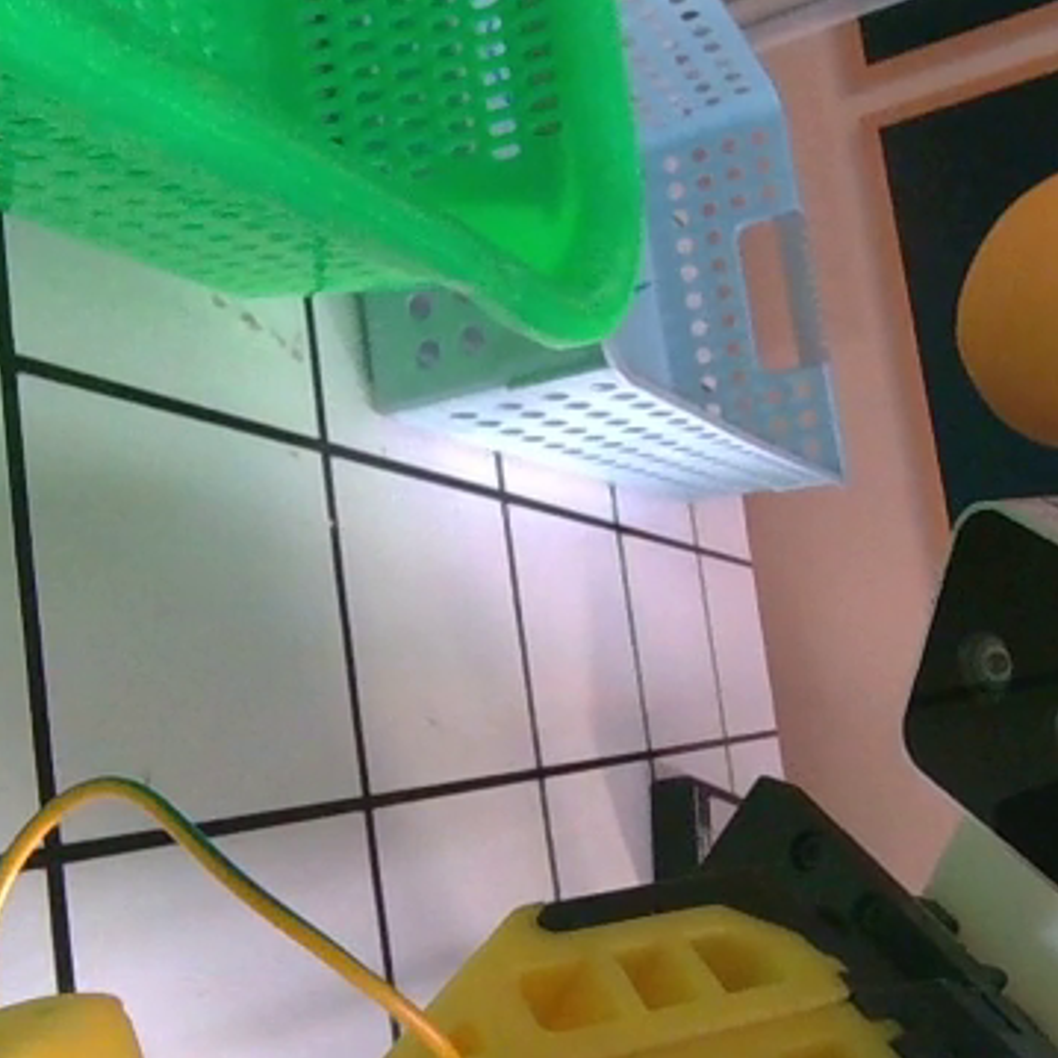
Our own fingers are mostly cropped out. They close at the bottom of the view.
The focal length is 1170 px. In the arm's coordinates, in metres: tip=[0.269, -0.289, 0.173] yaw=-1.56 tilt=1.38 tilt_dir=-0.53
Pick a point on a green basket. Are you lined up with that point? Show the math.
Green basket: at (478, 142)
Where the gripper would land if lowered straight down: left of the picture
Error right in the picture ≈ 0.071 m
Error up in the picture ≈ 0.250 m
Picture right, in the arm's axes = (cos(yaw), sin(yaw)) = (cos(-1.56), sin(-1.56)) = (0.011, -1.000)
Picture up, in the arm's axes = (-sin(yaw), cos(yaw)) = (1.000, 0.011)
Move = error right · picture right + error up · picture up = 0.071 · (0.011, -1.000) + 0.250 · (1.000, 0.011) = (0.251, -0.068) m
Goal = tip + move = (0.269, -0.289) + (0.251, -0.068) = (0.520, -0.357) m
Distance to move = √(0.251² + (-0.068)²) = 0.260 m
Lined up (within 0.02 m)? 0.260 ≥ 0.02, so no
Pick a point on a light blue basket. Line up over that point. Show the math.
Light blue basket: at (676, 408)
Where the gripper would land if lowered straight down: left of the picture
Error right in the picture ≈ 0.159 m
Error up in the picture ≈ 0.224 m
Picture right, in the arm's axes = (cos(yaw), sin(yaw)) = (cos(-1.56), sin(-1.56)) = (0.011, -1.000)
Picture up, in the arm's axes = (-sin(yaw), cos(yaw)) = (1.000, 0.011)
Move = error right · picture right + error up · picture up = 0.159 · (0.011, -1.000) + 0.224 · (1.000, 0.011) = (0.226, -0.157) m
Goal = tip + move = (0.269, -0.289) + (0.226, -0.157) = (0.495, -0.446) m
Distance to move = √(0.226² + (-0.157)²) = 0.275 m
Already lined up (within 0.02 m)? 0.275 ≥ 0.02, so no
